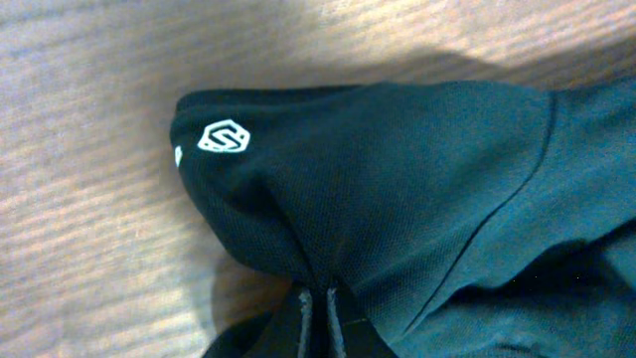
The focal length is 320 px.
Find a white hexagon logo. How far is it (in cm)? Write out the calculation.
Pixel: (226, 137)
Edge pixels: (202, 136), (249, 136)
Apparent size = 249 - 202 = 47 px
Actual size: about 2.0 cm
Distance from the camera = focal length * actual size / apparent size = 320 * 2.0 / 47 = 13.6 cm
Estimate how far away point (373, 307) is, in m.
0.134
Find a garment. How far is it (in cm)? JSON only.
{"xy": [438, 193], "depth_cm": 13.9}
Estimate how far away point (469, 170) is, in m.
0.143
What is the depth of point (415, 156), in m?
0.138
